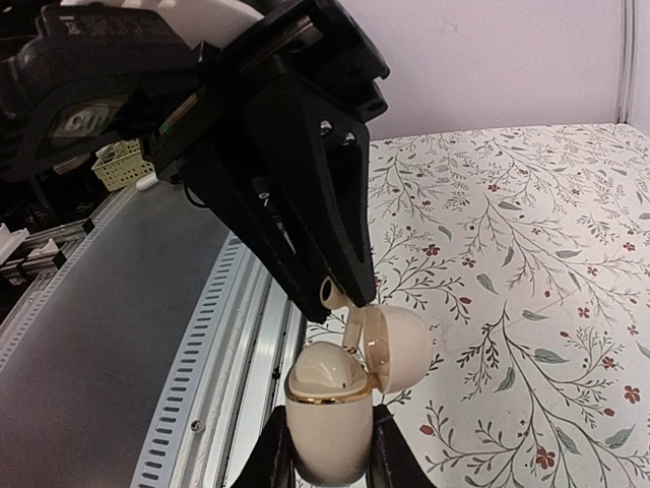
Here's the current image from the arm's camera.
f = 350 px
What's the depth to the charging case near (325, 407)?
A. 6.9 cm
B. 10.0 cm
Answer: A
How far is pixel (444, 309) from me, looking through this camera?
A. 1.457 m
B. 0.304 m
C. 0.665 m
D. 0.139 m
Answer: B
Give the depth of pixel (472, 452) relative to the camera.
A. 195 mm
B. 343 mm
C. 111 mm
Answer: A
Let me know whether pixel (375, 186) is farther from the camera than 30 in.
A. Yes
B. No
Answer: B
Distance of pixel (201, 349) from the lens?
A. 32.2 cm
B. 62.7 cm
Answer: A
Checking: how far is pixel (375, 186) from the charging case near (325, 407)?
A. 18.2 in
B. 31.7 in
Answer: A
